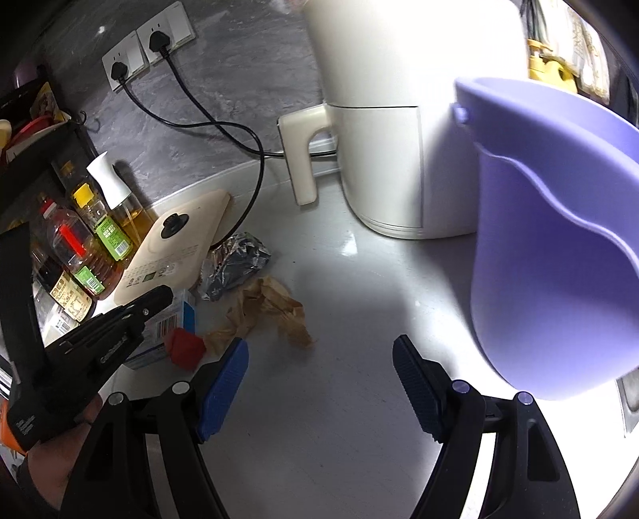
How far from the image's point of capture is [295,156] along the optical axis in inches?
9.39

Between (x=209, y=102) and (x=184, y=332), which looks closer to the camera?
(x=184, y=332)

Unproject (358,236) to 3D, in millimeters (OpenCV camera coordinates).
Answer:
(41, -39, 259)

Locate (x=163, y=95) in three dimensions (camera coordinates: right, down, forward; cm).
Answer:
(-25.3, -28.8, 25.6)

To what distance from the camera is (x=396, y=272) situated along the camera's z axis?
21.5 centimetres

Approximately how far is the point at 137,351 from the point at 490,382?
1.044 ft

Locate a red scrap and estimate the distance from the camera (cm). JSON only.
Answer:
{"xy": [184, 346], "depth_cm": 18.1}

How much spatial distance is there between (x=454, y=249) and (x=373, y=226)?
0.283 ft

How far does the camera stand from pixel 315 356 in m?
0.18

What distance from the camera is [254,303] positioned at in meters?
0.22

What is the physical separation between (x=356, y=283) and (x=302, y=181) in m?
0.13

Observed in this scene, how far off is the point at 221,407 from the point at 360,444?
0.10 meters

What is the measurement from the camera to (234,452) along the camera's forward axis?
139mm

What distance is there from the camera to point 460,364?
146 millimetres

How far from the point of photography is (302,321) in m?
0.20

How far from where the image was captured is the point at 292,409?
6.17 inches

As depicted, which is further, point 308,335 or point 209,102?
point 209,102

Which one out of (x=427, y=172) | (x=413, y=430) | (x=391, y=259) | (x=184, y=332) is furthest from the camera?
(x=391, y=259)
